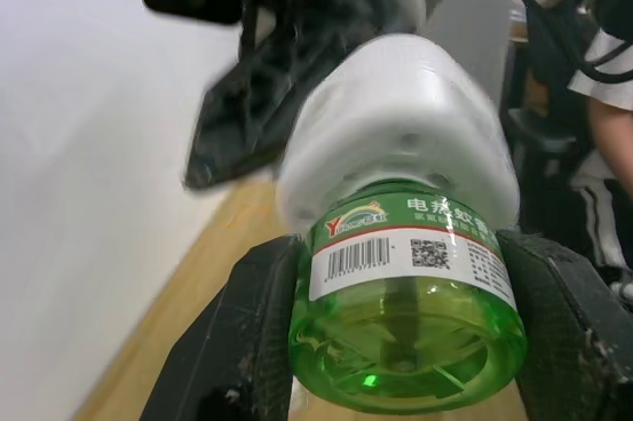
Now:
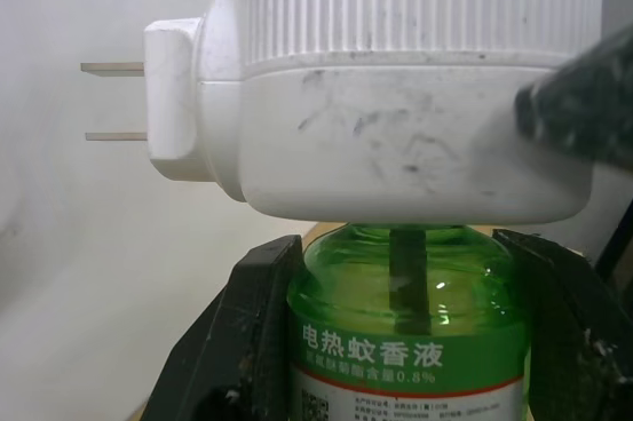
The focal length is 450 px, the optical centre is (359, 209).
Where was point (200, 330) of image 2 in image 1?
on the gripper
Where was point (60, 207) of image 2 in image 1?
out of view
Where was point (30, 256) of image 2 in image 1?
out of view
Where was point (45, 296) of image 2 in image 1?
out of view
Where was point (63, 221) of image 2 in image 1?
out of view
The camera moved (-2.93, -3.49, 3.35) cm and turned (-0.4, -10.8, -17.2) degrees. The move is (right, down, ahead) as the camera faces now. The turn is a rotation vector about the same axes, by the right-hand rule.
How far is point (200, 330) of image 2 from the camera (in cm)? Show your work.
Same point in image 1: it moves with the camera, so can't triangulate
Estimated depth ~ 6.3 cm
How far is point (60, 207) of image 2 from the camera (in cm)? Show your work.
Same point in image 1: out of view, so can't triangulate
Estimated depth ~ 17.9 cm
